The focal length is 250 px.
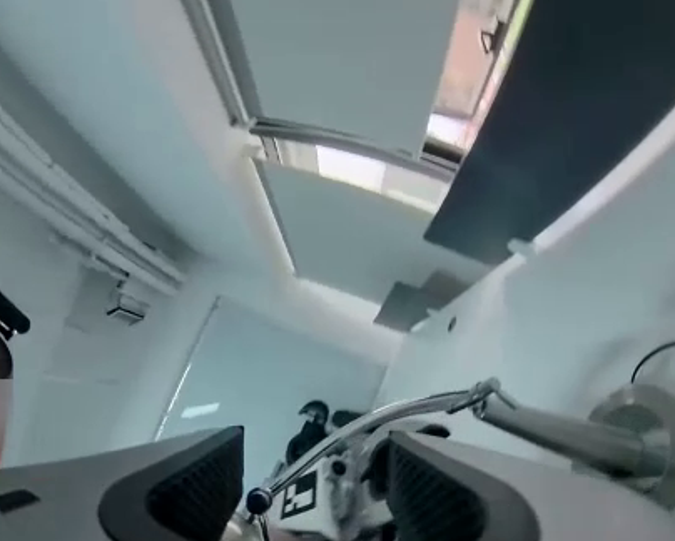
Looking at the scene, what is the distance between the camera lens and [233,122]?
2.945 ft

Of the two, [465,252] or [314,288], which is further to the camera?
[314,288]

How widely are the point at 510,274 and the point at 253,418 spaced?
2.052 metres

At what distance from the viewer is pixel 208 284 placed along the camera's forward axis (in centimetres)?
228.6

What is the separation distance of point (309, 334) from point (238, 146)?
1.550 m

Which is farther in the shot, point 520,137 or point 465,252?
point 465,252

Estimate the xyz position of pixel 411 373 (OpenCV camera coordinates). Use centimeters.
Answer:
(41.2, 54.7, 126.6)

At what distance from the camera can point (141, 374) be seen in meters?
1.925

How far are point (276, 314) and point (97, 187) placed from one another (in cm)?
181.3

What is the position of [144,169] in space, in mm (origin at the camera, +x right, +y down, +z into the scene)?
(-1077, -618, 1190)

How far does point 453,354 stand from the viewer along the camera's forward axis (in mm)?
844

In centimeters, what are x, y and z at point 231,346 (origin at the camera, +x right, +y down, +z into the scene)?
(-94.6, 66.1, 204.7)

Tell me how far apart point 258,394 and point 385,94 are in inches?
83.40

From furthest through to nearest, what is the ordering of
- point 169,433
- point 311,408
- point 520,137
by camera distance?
point 169,433
point 311,408
point 520,137

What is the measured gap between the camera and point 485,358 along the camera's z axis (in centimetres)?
62.0

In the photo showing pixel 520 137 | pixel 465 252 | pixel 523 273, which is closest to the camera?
pixel 520 137

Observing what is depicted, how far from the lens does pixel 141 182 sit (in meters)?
1.362

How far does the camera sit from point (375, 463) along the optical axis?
0.670 feet

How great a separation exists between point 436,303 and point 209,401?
6.554ft

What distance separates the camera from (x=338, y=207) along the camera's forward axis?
3.686 feet

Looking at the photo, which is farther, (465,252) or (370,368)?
(370,368)

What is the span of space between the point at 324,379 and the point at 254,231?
1.297 meters

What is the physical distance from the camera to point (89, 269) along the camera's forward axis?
6.115 feet
